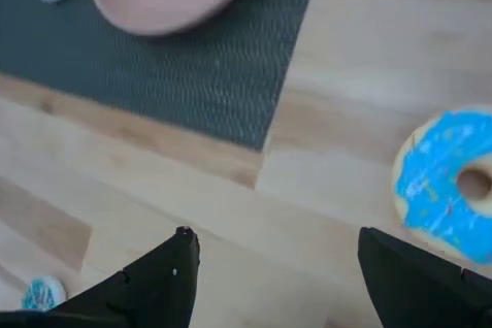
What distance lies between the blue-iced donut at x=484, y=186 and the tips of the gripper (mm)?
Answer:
About 144 millimetres straight-line.
